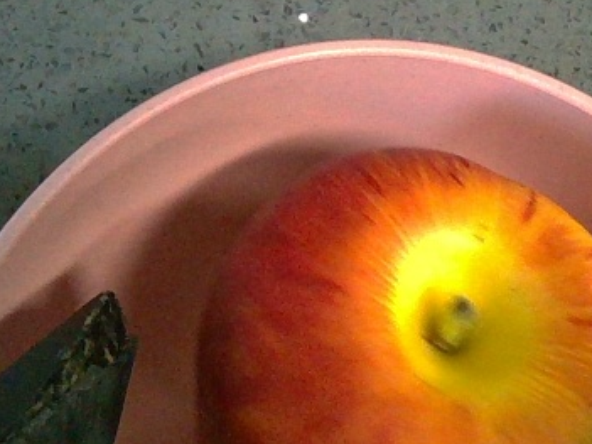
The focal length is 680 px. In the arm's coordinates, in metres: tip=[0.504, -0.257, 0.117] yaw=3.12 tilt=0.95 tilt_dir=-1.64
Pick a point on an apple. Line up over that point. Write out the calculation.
Apple: pixel (427, 355)
Going straight down, the gripper lands at: (392, 301)
Error right in the image ≈ 0.002 m
Error up in the image ≈ -0.010 m
Image right, in the arm's axes = (cos(yaw), sin(yaw)) = (cos(3.12), sin(3.12)) = (-1.000, 0.022)
Image up, in the arm's axes = (-sin(yaw), cos(yaw)) = (-0.022, -1.000)
Move = error right × image right + error up × image up = 0.002 × (-1.000, 0.022) + (-0.010) × (-0.022, -1.000) = (-0.002, 0.010) m
Goal = tip + move = (0.504, -0.257) + (-0.002, 0.010) = (0.502, -0.247) m
Distance to move = √((-0.002)² + 0.010²) = 0.010 m
Lined up before moving (within 0.02 m)? 0.010 < 0.02, so yes
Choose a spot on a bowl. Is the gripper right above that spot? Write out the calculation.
Bowl: pixel (218, 142)
Going straight down, the gripper lands at: (392, 301)
Error right in the image ≈ -0.029 m
Error up in the image ≈ 0.028 m
Image right, in the arm's axes = (cos(yaw), sin(yaw)) = (cos(3.12), sin(3.12)) = (-1.000, 0.022)
Image up, in the arm's axes = (-sin(yaw), cos(yaw)) = (-0.022, -1.000)
Move = error right × image right + error up × image up = -0.029 × (-1.000, 0.022) + 0.028 × (-0.022, -1.000) = (0.028, -0.029) m
Goal = tip + move = (0.504, -0.257) + (0.028, -0.029) = (0.532, -0.286) m
Distance to move = √(0.028² + (-0.029)²) = 0.040 m
Lined up (within 0.02 m)? 0.040 ≥ 0.02, so no
